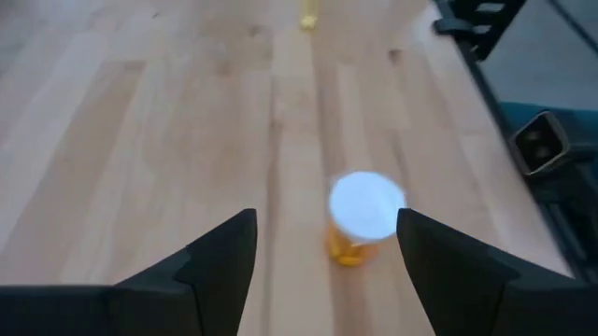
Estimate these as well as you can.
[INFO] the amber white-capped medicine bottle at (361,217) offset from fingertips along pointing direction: 5.6 centimetres
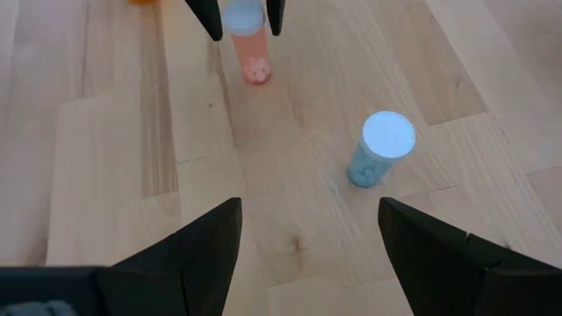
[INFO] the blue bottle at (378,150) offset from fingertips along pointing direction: 3.6 centimetres
